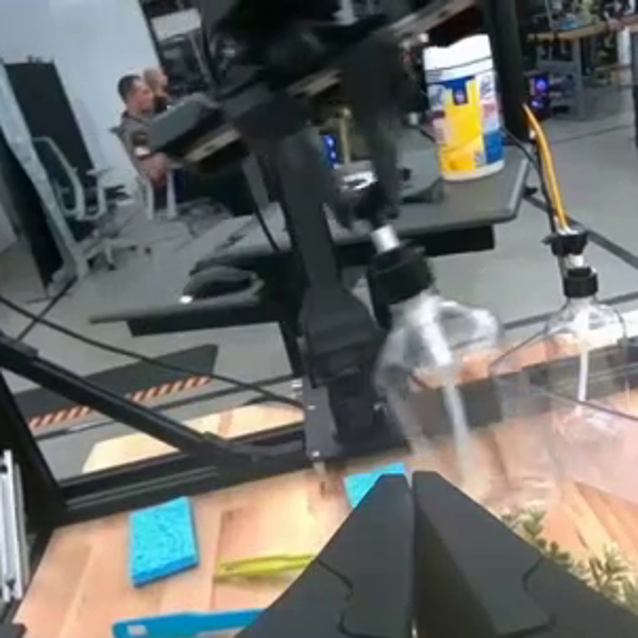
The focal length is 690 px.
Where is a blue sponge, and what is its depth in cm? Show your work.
Location: (163, 539)
Edges: (129, 545), (196, 535)
Apparent size = √((196 - 129)² + (545 - 535)²) = 68 px
Actual size ≈ 7.0 cm
Depth = focal length × actual size / apparent size = 690 × 7.0 / 68 = 71.0 cm
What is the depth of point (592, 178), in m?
4.710
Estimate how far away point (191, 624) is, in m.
0.565
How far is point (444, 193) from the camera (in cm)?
110.8
